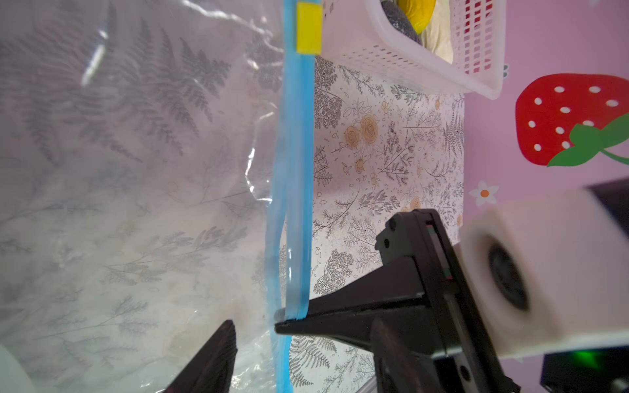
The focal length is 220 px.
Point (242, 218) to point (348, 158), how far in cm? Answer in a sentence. The 3D distance between point (242, 218) and point (348, 158) comes to 16.3 centimetres.
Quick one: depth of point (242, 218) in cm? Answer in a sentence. Looking through the camera, point (242, 218) is about 21.5 centimetres away.
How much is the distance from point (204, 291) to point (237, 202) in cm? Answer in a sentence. distance from point (204, 291) to point (237, 202) is roughly 8.0 centimetres
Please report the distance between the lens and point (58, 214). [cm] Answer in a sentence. Point (58, 214) appears at a camera distance of 14.2 centimetres.
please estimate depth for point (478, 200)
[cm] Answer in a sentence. The camera is separated from point (478, 200) by 59.0 centimetres.
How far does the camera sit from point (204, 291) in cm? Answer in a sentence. The depth at point (204, 291) is 19.8 centimetres.
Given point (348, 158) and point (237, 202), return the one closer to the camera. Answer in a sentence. Looking at point (348, 158) and point (237, 202), the camera sits closer to point (237, 202).
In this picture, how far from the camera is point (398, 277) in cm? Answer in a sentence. The camera is separated from point (398, 277) by 11.7 centimetres.
